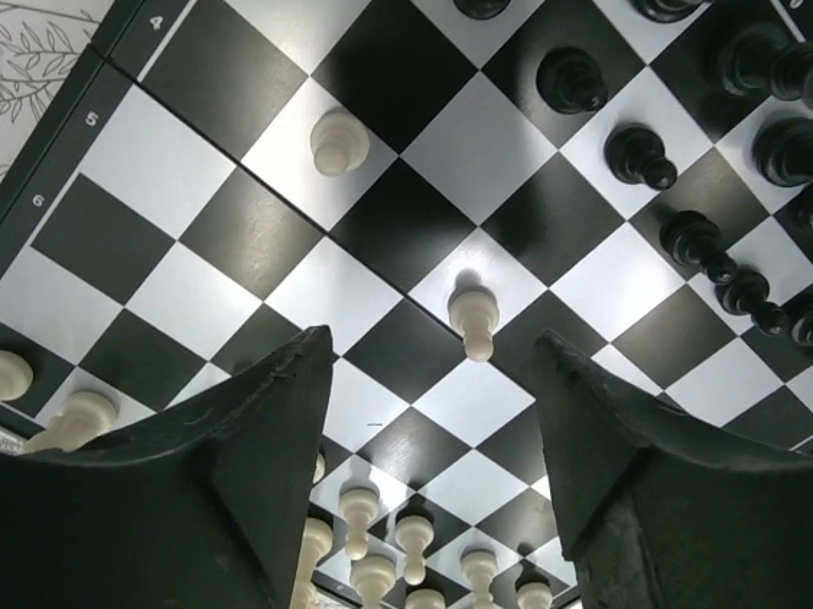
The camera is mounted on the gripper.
fingertips to the white pawn at [340, 139], forward component along the approach axis only?
approximately 1.3in
Should the hand be moved left or right to match up with the white pawn at [340, 139]?
left
Camera view: the cream-white pawn at [85, 417] left or right of the gripper?
left
